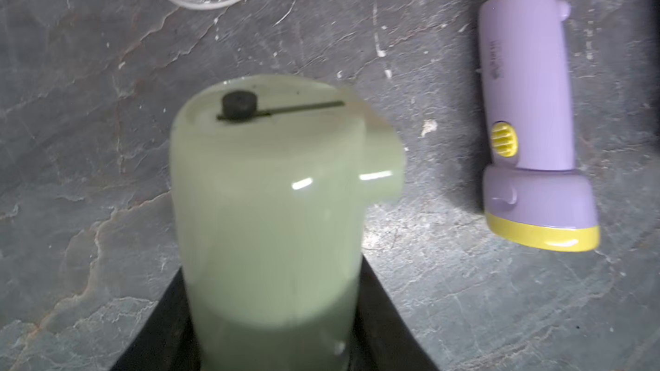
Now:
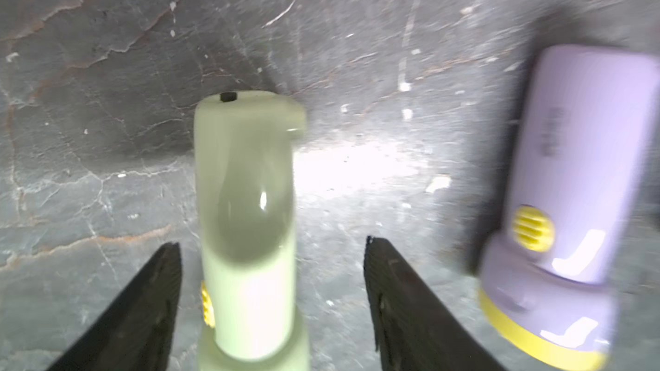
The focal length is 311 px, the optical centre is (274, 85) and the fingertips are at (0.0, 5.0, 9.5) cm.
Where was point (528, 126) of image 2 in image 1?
[483, 66]
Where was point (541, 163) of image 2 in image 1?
[494, 84]
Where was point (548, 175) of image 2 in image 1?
[500, 92]
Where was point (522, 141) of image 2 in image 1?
[483, 81]
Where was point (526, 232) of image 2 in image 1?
[500, 143]
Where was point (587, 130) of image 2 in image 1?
[514, 49]
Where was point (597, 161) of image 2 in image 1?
[528, 69]
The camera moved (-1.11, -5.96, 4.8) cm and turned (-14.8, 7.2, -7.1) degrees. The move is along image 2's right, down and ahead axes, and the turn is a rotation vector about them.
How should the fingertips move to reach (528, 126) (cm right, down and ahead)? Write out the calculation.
In image 1: (483, 66)
Lens distortion: small
Corrected for the turn = (483, 66) rotated by (14.8, -7.2, 7.1) degrees = (443, 10)
Shift in y = 10 - 126 = -116 px
Pixels from centre = 10 - 85 = -75 px
Depth = (focal length · move down - pixels from centre · move ahead) / shift = (311 · (-5.96) - (-75) · 4.8) / (-116) = (-1853.56 - (-360)) / (-116) = -1493.56 / (-116) = 12.9 cm
Right of the camera = (x - centre x) · depth / focal length = (528 - 274) · 12.9 / 311 = 10.5 cm
Down from the camera = (y - centre y) · depth / focal length = (126 - 85) · 12.9 / 311 = 1.7 cm
From the fingertips = (right, down, depth) - fingertips = (10.5, 1.7, 12.9) - (0.0, 5.0, 9.5) = (10.5, -3.3, 3.4) cm
Is that point where the fingertips would close? no
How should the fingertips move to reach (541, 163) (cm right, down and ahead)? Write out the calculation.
In image 1: (494, 84)
Lens distortion: small
Corrected for the turn = (494, 84) rotated by (14.8, -7.2, 7.1) degrees = (447, 29)
Shift in y = 29 - 163 = -134 px
Pixels from centre = 29 - 85 = -56 px
Depth = (focal length · move down - pixels from centre · move ahead) / shift = (311 · (-5.96) - (-56) · 4.8) / (-134) = (-1853.56 - (-268.8)) / (-134) = -1584.76 / (-134) = 11.8 cm
Right of the camera ≈ 10.2 cm
Down from the camera ≈ 2.8 cm
From the fingertips = (right, down, depth) - fingertips = (10.2, 2.8, 11.8) - (0.0, 5.0, 9.5) = (10.2, -2.2, 2.3) cm
Is that point where the fingertips would close? no
